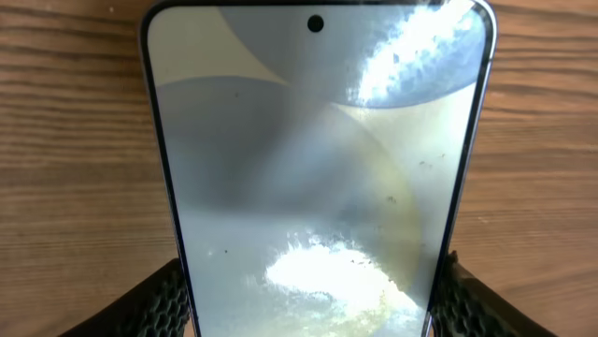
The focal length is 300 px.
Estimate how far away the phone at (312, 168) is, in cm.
7.7
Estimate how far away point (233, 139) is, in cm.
7.5
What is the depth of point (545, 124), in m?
0.150
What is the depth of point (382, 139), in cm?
7.4
